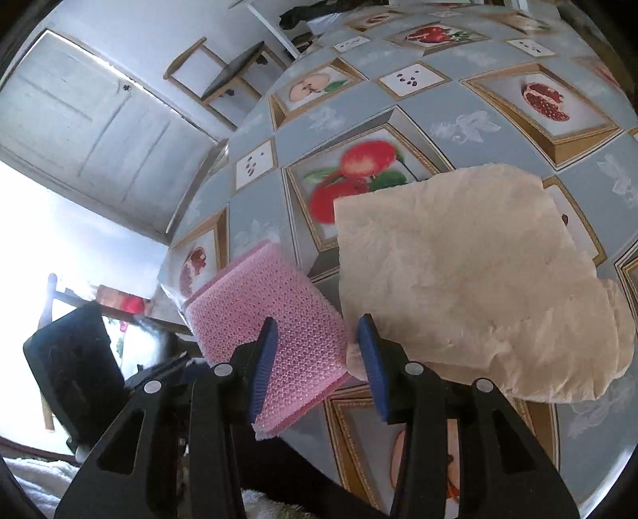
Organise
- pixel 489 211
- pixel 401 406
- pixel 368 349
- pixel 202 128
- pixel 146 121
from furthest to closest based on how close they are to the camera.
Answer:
1. pixel 202 128
2. pixel 146 121
3. pixel 489 211
4. pixel 368 349
5. pixel 401 406

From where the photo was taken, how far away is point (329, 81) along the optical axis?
0.27 metres

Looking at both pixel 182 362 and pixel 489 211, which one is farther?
pixel 182 362

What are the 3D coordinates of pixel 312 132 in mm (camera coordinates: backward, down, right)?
(-242, -144, -4)

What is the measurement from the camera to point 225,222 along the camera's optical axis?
0.868ft

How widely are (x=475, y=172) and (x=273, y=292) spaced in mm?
161

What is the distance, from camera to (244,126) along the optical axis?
0.34 metres

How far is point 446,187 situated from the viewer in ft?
0.47

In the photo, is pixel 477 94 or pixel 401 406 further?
pixel 477 94

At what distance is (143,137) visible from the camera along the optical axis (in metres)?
1.20

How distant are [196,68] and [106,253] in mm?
1260

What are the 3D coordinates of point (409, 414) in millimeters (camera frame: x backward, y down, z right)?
(-62, 47, 29)

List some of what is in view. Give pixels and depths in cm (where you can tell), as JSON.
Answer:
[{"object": "fruit-patterned tablecloth", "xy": [458, 127], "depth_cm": 15.3}, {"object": "door", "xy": [99, 111]}, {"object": "crumpled beige paper sheet", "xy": [471, 279], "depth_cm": 11.7}, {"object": "chair", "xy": [223, 76], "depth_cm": 103.1}]

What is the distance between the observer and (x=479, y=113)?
0.14m

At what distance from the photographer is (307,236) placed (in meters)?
0.20

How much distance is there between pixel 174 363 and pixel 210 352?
5.0cm

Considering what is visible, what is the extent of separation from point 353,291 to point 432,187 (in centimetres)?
8.9

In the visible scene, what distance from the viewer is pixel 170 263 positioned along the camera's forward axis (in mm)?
314
